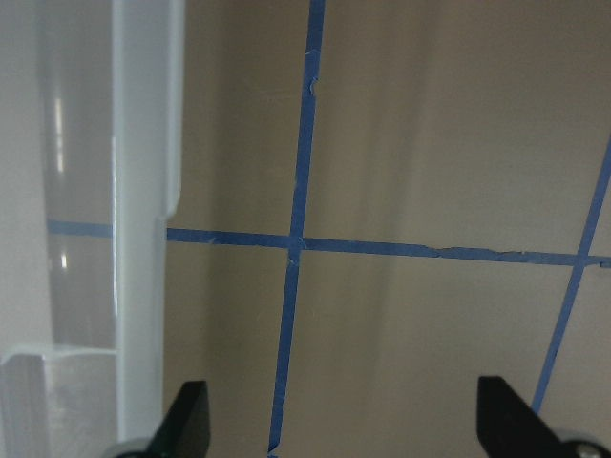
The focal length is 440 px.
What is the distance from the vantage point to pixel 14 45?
0.279m

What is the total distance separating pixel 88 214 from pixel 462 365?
1.079 feet

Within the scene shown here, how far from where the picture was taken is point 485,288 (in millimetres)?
369

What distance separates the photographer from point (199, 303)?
34.7 cm

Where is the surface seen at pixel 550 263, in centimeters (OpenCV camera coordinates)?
(20.1, 2.9, 36.7)

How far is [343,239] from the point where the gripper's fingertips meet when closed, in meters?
0.190

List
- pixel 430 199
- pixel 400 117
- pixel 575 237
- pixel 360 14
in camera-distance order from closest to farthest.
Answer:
pixel 360 14
pixel 400 117
pixel 430 199
pixel 575 237

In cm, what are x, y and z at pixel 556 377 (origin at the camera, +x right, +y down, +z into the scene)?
(22.8, 13.6, 40.5)

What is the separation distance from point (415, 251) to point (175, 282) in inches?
7.42

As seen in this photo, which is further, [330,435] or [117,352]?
[330,435]

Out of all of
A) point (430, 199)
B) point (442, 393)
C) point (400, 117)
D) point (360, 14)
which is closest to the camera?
point (360, 14)

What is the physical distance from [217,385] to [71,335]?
12.2cm

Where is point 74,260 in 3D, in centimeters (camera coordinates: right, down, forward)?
(-17.1, 2.3, 32.6)

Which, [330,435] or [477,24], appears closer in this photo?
[477,24]

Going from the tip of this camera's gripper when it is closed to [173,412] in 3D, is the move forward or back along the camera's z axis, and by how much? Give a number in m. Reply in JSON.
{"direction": "back", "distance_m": 0.036}

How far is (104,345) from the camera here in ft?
1.148

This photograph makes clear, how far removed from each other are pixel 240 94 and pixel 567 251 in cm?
29.0

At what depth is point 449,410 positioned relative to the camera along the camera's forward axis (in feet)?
1.327

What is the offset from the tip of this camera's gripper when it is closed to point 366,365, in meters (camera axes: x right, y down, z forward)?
(0.038, 0.060, 0.220)

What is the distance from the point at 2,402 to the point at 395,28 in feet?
1.363

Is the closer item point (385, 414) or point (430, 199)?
point (430, 199)

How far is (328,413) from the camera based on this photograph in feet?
1.286

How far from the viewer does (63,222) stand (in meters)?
0.316

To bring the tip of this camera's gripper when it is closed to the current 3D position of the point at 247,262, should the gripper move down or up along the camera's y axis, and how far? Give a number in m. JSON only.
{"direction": "up", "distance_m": 0.032}

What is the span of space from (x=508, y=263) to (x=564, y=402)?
0.538 feet

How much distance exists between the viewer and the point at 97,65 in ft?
0.943

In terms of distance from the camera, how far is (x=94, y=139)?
0.989ft
